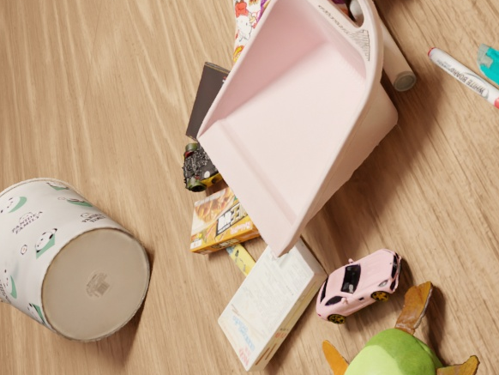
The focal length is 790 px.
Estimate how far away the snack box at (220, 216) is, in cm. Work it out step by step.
Edges: (190, 250), (256, 226)
Actual span ≈ 9.6 cm
Span in pixels = sqrt((256 - 190)^2 + (250 - 226)^2) = 70 px
Depth = focal length * actual span / span in pixels = 790 * 9.6 / 70 = 108.3 cm
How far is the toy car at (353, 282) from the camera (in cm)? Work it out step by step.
Edges: (315, 307), (402, 261)
Actual span ≈ 10.4 cm
Span in pixels = sqrt((402 - 315)^2 + (307 - 261)^2) = 98 px
Depth = focal length * actual span / span in pixels = 790 * 10.4 / 98 = 83.8 cm
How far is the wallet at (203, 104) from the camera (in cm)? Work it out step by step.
Edges: (218, 65), (186, 135)
Actual span ≈ 11.7 cm
Span in pixels = sqrt((218 - 186)^2 + (135 - 65)^2) = 77 px
Depth = focal length * actual span / span in pixels = 790 * 11.7 / 77 = 120.0 cm
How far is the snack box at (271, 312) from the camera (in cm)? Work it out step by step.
Edges: (308, 246), (234, 352)
Actual span ≈ 15.6 cm
Span in pixels = sqrt((308 - 234)^2 + (352 - 246)^2) = 129 px
Depth = focal length * actual span / span in pixels = 790 * 15.6 / 129 = 95.5 cm
